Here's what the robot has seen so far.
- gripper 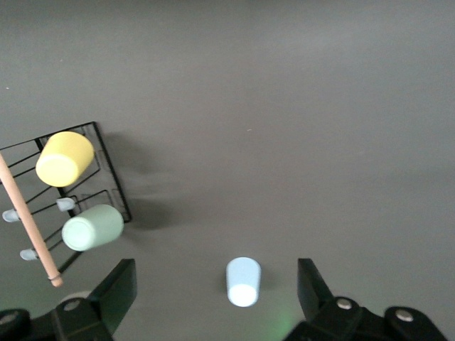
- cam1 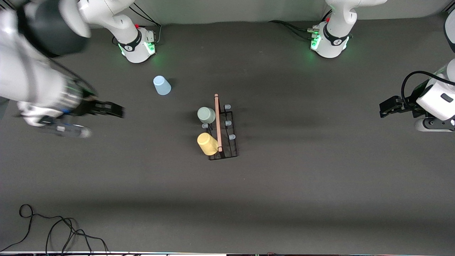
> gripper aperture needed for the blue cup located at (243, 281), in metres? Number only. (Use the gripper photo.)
0.072
